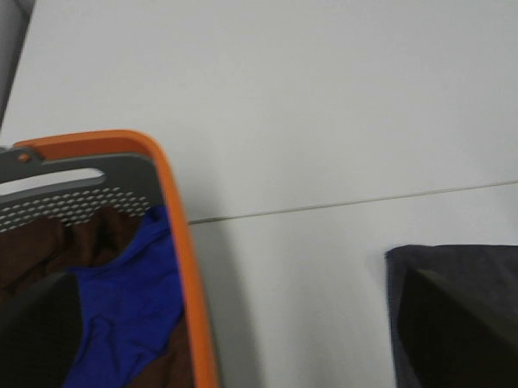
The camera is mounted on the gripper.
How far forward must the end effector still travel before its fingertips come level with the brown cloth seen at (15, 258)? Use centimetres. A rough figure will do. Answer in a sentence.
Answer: The approach depth from the fingertips to the brown cloth seen at (15, 258) is about 30 cm.
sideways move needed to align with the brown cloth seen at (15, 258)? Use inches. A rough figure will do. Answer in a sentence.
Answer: Centering the tool tip on the brown cloth seen at (15, 258) calls for a sideways translation of 9 in left.
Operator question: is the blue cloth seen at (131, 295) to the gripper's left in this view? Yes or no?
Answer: yes
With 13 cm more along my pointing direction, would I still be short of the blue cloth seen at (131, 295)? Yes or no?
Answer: yes
